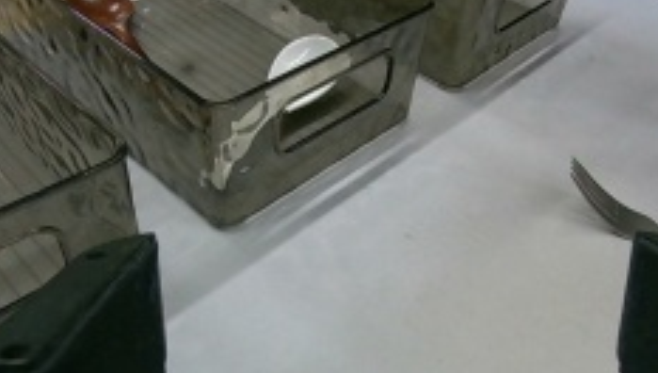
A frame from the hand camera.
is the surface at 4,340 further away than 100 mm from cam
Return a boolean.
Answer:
false
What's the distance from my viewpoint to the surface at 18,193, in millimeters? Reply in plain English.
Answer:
The z-distance from the camera to the surface at 18,193 is 312 mm.
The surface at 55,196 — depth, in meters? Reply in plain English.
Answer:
The surface at 55,196 sits 0.215 m from the camera.
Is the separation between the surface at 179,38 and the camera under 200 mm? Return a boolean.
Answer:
false
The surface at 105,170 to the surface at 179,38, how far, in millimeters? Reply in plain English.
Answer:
The estimated distance from the surface at 179,38 to the surface at 105,170 is 228 mm.
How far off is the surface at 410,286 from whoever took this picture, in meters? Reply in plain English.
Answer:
The z-distance from the camera to the surface at 410,286 is 0.289 m.
